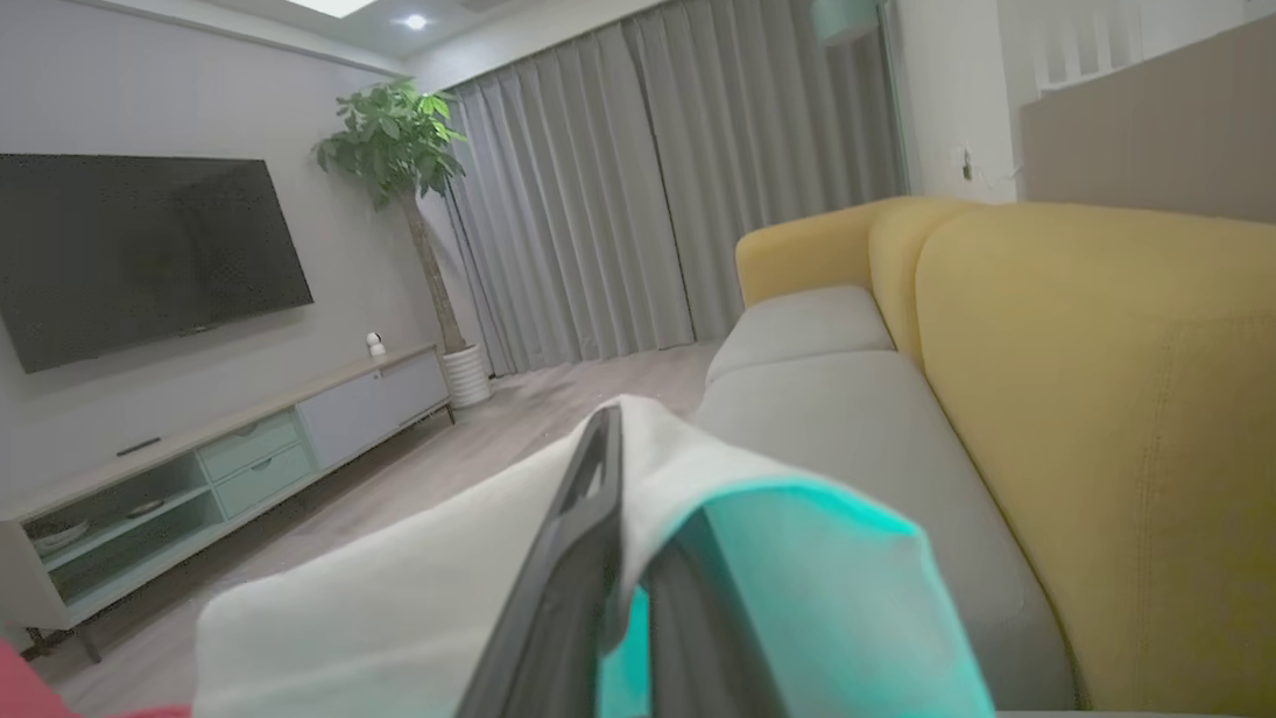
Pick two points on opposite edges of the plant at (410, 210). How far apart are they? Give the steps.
True span ≈ 160.2 cm
Edges: (370, 89), (457, 351)
Apparent span = sqrt((457 - 370)^2 + (351 - 89)^2) = 276 px
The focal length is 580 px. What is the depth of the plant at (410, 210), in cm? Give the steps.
Depth = focal length * true span / apparent span = 580 * 160.2 / 276 = 336.7 cm
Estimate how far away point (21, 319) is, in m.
1.82
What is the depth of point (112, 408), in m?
2.10
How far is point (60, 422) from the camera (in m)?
1.94
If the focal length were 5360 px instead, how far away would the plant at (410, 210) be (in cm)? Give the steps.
Depth = focal length * true span / apparent span = 5360 * 160.2 / 276 = 3111.1 cm
